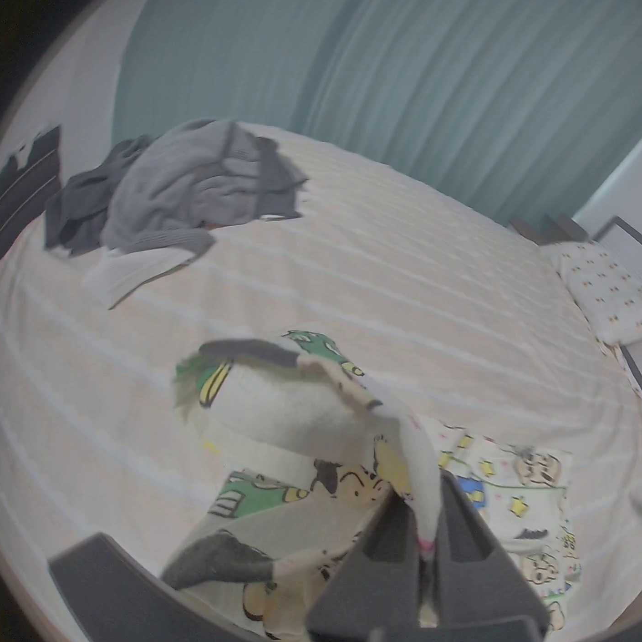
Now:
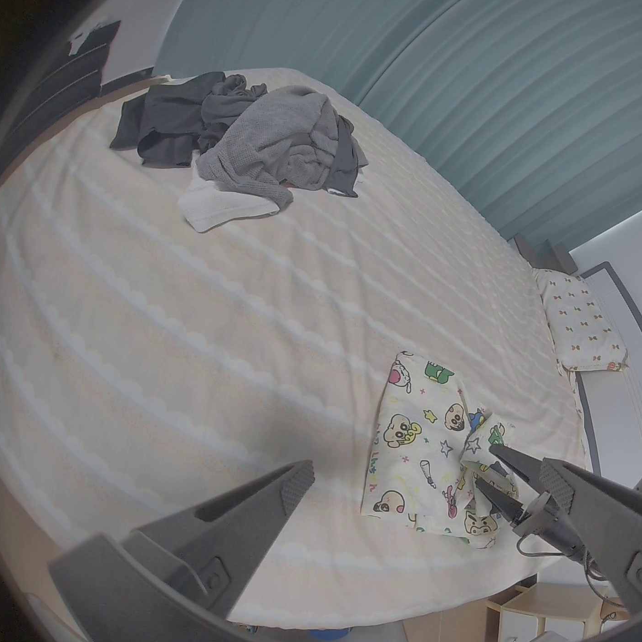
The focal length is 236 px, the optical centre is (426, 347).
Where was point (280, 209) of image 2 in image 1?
[196, 254]
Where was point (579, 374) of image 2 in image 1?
[624, 348]
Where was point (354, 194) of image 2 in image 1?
[296, 214]
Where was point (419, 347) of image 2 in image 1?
[404, 379]
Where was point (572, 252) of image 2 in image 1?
[576, 218]
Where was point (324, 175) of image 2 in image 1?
[252, 203]
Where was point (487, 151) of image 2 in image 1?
[452, 140]
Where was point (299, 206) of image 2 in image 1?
[223, 245]
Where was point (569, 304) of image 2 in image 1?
[592, 273]
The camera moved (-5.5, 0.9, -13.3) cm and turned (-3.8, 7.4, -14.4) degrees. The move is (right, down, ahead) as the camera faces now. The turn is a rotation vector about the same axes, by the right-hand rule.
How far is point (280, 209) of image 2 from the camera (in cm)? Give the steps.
Same point in image 1: (196, 254)
Lens distortion: too large to triangulate
Depth by eye: about 30.6 cm
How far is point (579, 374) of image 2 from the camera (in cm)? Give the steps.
Same point in image 1: (624, 348)
Lens distortion: too large to triangulate
Depth by eye: about 113.5 cm
